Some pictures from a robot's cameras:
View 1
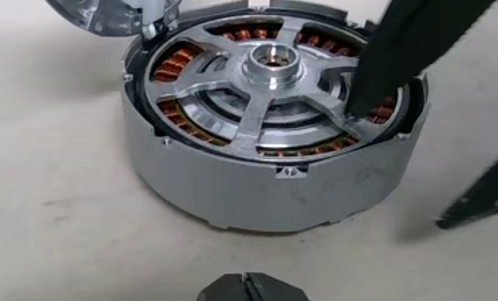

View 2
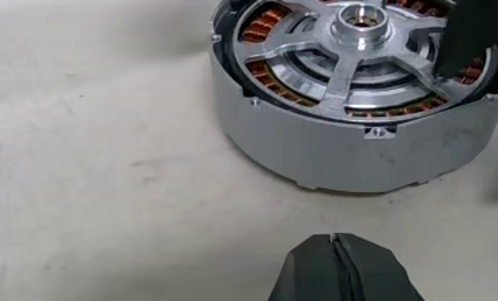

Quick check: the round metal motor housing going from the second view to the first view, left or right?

Left

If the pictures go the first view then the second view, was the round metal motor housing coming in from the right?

No

